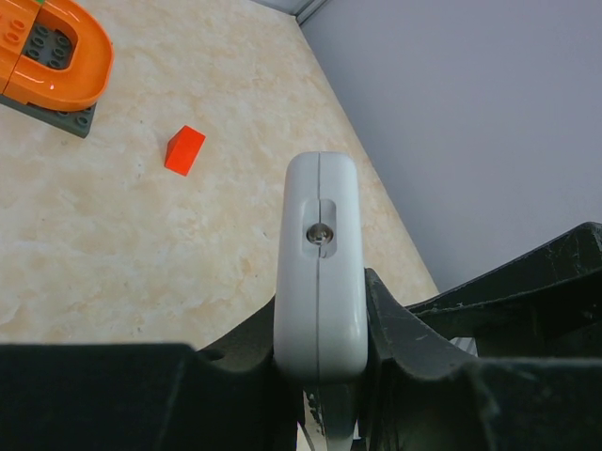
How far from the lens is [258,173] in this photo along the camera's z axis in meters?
0.536

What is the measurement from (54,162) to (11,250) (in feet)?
0.281

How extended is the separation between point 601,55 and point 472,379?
30.50 inches

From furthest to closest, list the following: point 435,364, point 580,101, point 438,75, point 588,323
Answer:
point 438,75 > point 580,101 > point 588,323 > point 435,364

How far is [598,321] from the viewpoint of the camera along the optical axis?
15.7cm

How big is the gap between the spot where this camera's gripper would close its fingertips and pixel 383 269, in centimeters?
53.2

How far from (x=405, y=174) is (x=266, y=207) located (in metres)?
0.402

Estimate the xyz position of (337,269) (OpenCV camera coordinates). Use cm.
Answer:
(0.7, 0.9, 7.9)

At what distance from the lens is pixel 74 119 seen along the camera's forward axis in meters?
0.370

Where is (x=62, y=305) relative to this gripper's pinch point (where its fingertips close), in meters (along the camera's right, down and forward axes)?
(-0.186, 0.040, 0.162)

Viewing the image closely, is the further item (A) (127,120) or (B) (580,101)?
(B) (580,101)

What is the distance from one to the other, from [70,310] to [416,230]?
0.663m

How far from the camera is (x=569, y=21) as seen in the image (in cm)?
61.1

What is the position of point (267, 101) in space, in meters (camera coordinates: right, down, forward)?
(-0.050, -0.188, 0.623)

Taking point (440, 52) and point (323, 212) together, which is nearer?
point (323, 212)

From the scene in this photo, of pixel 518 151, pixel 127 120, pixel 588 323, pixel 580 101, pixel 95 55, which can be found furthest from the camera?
pixel 518 151

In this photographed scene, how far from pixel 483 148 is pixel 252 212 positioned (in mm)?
472

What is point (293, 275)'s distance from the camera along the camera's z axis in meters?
0.080

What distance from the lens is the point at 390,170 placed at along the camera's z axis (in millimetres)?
837

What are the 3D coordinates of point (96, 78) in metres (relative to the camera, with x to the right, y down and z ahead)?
(-0.187, -0.135, 0.386)

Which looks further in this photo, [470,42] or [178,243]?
[470,42]

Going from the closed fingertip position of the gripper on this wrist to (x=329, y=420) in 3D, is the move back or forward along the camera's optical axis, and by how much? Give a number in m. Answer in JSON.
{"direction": "back", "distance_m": 0.056}

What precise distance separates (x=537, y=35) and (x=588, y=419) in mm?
787

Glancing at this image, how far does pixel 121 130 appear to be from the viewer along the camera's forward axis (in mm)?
413

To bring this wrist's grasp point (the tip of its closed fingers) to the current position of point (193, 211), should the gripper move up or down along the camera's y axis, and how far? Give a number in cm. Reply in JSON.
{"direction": "up", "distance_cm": 3.4}

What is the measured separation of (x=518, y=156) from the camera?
694 millimetres

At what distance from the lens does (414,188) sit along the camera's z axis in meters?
0.816
